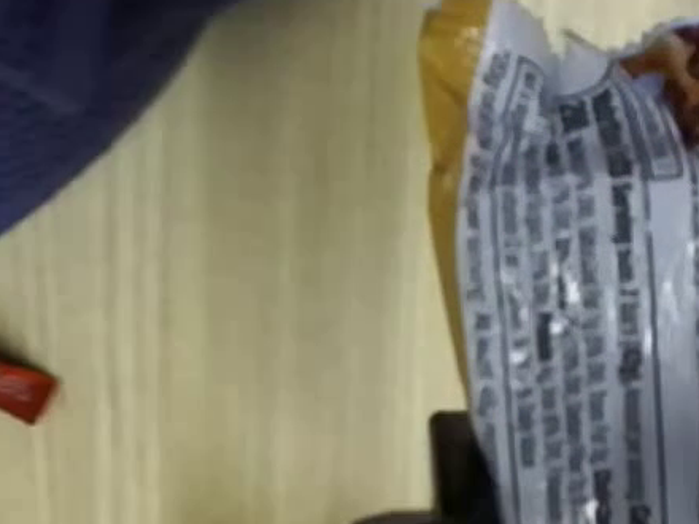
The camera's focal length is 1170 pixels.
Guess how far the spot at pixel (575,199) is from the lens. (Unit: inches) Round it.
approx. 6 inches
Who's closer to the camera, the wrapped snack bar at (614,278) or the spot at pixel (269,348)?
the wrapped snack bar at (614,278)
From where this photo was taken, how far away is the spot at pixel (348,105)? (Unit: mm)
approx. 272 millimetres
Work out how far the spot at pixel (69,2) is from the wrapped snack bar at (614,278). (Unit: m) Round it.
approx. 0.10 metres
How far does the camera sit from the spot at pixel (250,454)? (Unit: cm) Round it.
approx. 30 centimetres
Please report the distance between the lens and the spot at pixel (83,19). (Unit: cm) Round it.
approx. 20 centimetres
